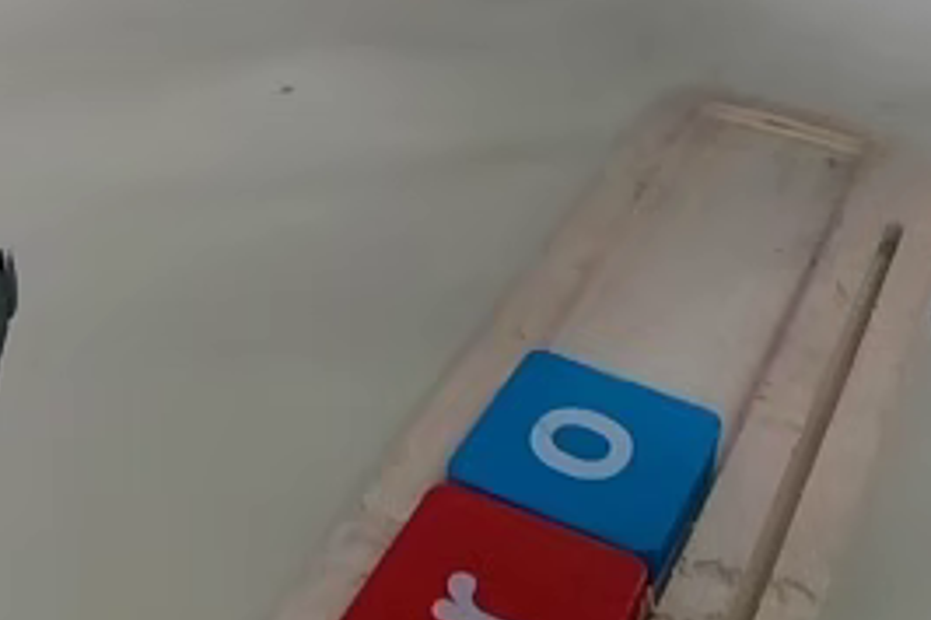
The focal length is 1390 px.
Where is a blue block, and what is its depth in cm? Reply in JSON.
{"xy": [586, 450], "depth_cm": 18.5}
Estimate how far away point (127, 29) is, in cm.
31.8
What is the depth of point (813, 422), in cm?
20.4
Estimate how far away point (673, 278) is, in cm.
23.0
